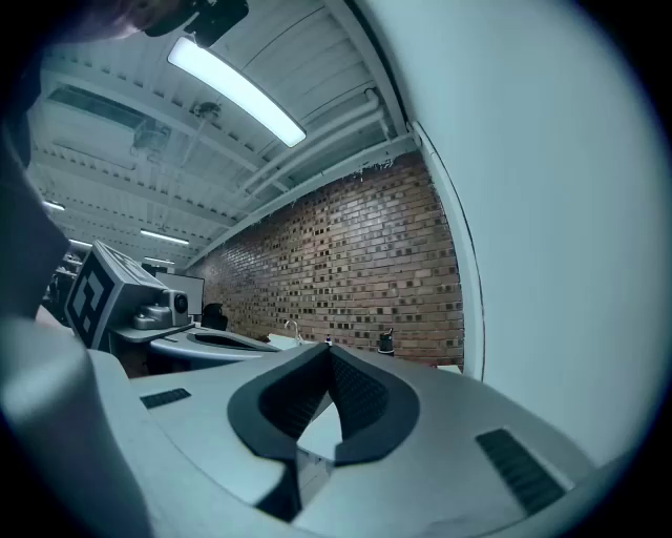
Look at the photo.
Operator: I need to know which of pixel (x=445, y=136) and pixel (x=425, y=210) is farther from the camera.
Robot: Pixel (x=425, y=210).
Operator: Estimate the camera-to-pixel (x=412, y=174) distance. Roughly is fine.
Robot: About 116cm.
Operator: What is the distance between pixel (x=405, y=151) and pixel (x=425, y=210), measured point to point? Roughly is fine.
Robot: About 67cm.
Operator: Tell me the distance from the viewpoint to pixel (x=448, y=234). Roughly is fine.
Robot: About 96cm.
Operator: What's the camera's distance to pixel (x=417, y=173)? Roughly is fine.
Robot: About 114cm.
